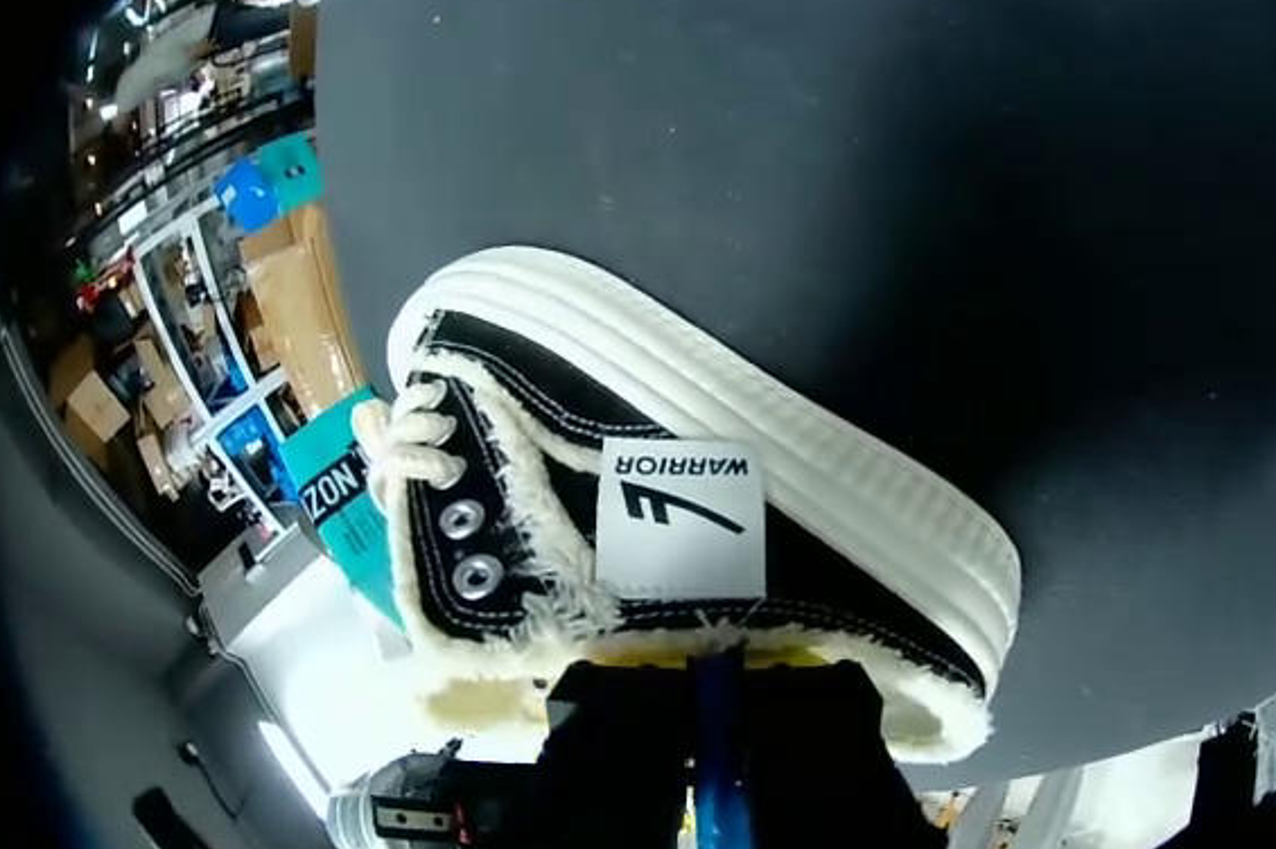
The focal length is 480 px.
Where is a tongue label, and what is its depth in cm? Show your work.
Pixel: (680, 502)
Edge pixels: (597, 519), (764, 519)
Apparent size = 764 − 597 = 167 px
Real size ≈ 3.5 cm
Depth = focal length × real size / apparent size = 480 × 3.5 / 167 = 10.1 cm
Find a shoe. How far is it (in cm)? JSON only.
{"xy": [529, 355], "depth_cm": 12.6}
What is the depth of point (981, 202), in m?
0.07
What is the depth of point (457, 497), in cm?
10.6
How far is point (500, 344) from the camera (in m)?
0.13
